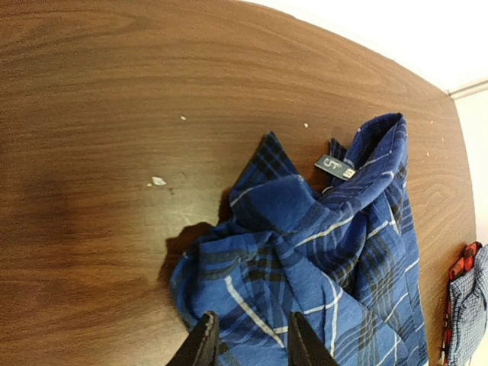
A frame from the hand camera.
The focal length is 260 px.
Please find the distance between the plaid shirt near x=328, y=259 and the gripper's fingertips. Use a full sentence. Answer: Measured at the fingertips, my distance to the plaid shirt near x=328, y=259 is 0.122m.
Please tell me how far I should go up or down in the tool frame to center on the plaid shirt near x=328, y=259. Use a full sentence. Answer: The up/down move of the end effector in its own frame that lines it up with the plaid shirt near x=328, y=259 is 0.046m down.
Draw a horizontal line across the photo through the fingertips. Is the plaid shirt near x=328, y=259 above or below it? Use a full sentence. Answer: The plaid shirt near x=328, y=259 appears above the fingertips in the photo.
